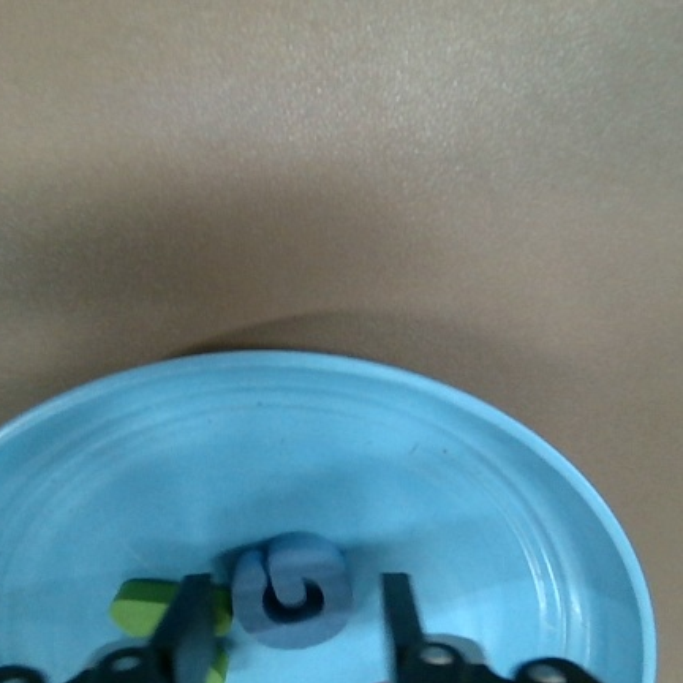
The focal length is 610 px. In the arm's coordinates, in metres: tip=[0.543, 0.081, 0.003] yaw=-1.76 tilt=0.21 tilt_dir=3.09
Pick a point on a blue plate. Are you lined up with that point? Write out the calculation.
Blue plate: at (168, 465)
Going straight down, the gripper lands at: (295, 604)
Error right in the picture ≈ -0.031 m
Error up in the picture ≈ 0.040 m
Picture right, in the arm's axes = (cos(yaw), sin(yaw)) = (cos(-1.76), sin(-1.76)) = (-0.188, -0.982)
Picture up, in the arm's axes = (-sin(yaw), cos(yaw)) = (0.982, -0.188)
Move = error right × picture right + error up × picture up = -0.031 × (-0.188, -0.982) + 0.040 × (0.982, -0.188) = (0.045, 0.023) m
Goal = tip + move = (0.543, 0.081) + (0.045, 0.023) = (0.588, 0.104) m
Distance to move = √(0.045² + 0.023²) = 0.051 m
Lined up (within 0.02 m)? 0.051 ≥ 0.02, so no
